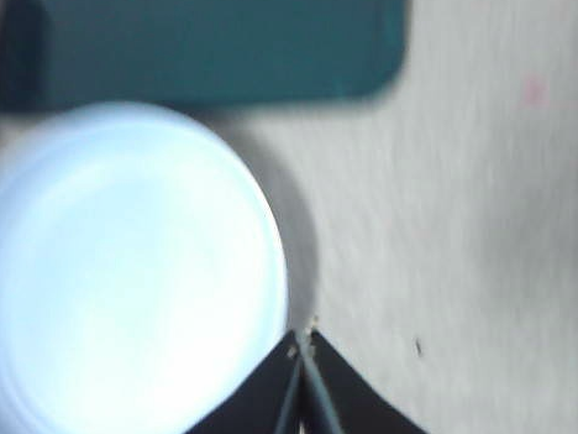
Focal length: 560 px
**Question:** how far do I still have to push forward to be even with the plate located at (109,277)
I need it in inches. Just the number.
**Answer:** 6.9

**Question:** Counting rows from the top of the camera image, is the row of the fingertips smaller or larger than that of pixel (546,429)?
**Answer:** smaller

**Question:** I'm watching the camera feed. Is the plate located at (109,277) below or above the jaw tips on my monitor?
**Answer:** above

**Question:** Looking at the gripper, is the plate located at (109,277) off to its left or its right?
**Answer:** left

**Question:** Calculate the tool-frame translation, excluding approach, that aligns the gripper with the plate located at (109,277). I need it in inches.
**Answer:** 4.2 to the left; 2.4 down

